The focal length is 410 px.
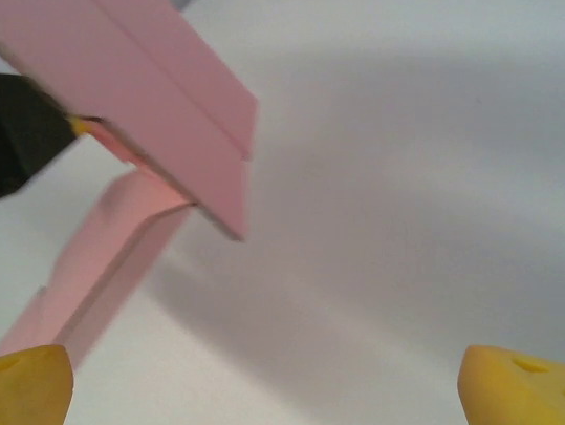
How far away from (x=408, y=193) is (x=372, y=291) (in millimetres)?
84

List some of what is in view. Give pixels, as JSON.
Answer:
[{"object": "box", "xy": [138, 69]}]

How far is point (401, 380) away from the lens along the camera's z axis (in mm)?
249

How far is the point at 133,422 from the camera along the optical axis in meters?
0.306

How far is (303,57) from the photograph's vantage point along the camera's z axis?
0.488m

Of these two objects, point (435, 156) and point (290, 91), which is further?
point (290, 91)

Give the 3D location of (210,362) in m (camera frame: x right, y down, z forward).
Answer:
(-0.055, 0.114, 0.310)

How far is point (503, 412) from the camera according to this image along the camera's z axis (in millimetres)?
81

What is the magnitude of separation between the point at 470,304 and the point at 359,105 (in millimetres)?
219

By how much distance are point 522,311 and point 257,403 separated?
17.6cm

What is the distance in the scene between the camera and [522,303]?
0.245 metres

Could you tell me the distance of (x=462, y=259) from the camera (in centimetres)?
27.4

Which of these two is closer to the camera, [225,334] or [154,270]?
[225,334]

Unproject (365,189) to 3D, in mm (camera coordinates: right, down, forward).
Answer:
(68, -19, 339)

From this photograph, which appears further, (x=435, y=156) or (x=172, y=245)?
(x=172, y=245)

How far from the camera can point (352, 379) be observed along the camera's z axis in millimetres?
261

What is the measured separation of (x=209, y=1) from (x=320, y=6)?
277 millimetres

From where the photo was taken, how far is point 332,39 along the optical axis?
1.586ft
